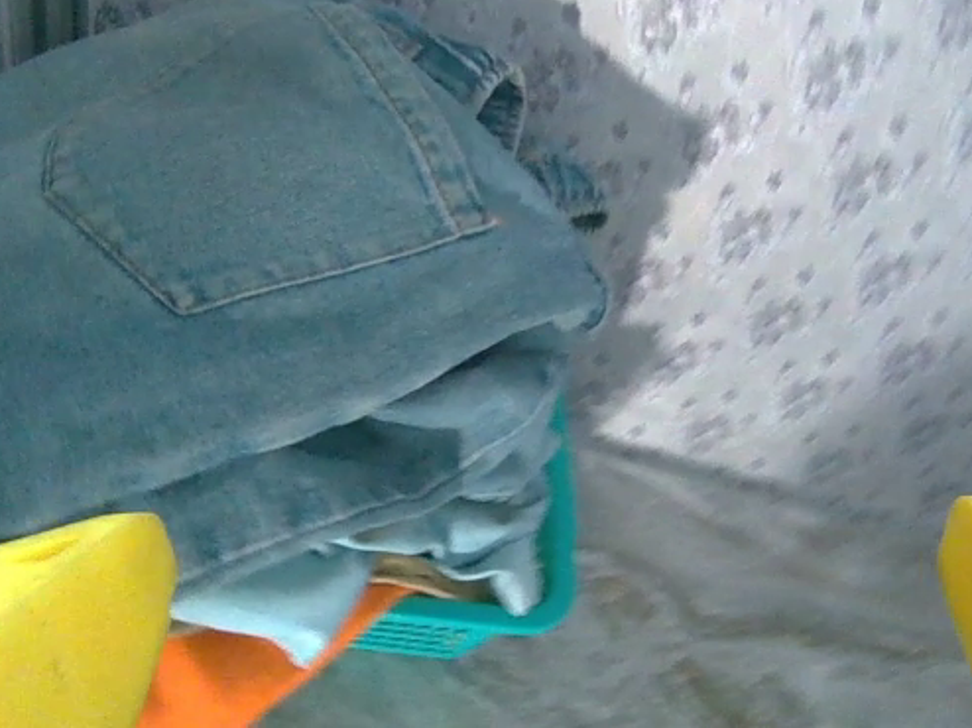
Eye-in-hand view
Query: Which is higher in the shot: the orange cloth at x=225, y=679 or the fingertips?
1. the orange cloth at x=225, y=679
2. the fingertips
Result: 2
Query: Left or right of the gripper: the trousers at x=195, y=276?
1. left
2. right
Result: 1
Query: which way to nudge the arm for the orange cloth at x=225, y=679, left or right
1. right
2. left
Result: 2
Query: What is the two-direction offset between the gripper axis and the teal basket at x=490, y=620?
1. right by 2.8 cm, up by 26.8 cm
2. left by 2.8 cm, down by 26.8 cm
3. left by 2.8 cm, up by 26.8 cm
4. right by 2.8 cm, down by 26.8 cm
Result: 2
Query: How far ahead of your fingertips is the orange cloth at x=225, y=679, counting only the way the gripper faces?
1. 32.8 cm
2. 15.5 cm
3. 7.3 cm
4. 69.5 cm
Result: 2
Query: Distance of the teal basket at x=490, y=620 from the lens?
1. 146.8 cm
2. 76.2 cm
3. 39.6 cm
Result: 3
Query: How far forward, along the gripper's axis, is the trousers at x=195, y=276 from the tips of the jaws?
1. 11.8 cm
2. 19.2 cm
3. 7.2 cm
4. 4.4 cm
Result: 2
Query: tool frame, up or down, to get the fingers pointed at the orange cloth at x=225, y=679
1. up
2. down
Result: 2
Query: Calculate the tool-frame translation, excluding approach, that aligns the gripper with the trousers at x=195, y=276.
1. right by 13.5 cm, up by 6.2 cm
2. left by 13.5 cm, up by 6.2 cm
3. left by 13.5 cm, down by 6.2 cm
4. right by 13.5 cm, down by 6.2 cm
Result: 3
